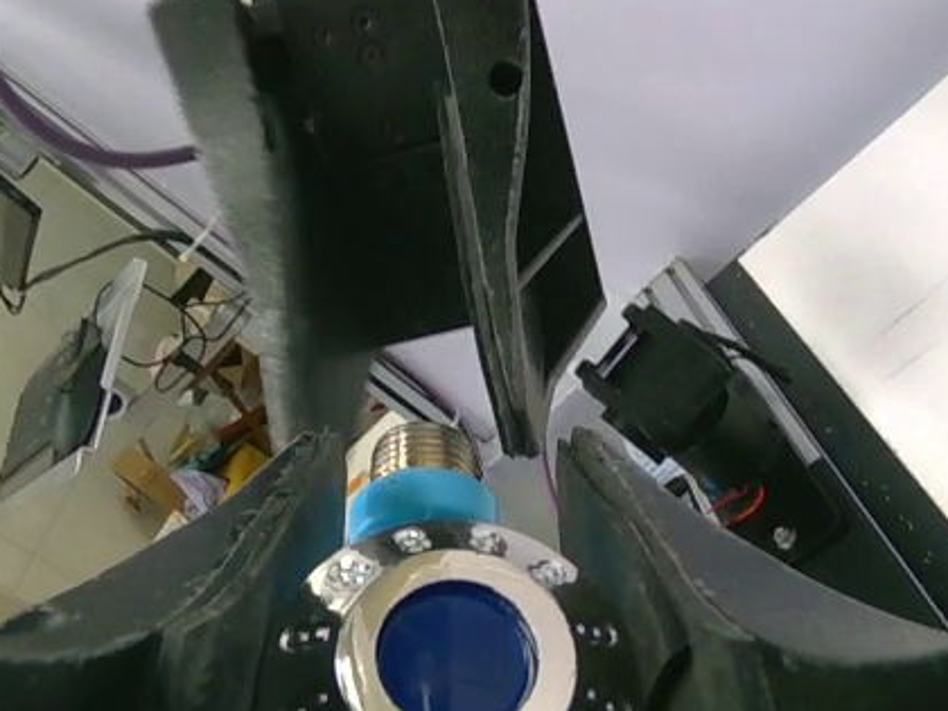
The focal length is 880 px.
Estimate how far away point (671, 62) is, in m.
0.779
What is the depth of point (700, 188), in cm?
84.2
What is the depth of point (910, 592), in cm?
47.1
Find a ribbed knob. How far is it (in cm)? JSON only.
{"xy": [425, 445], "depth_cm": 13.5}
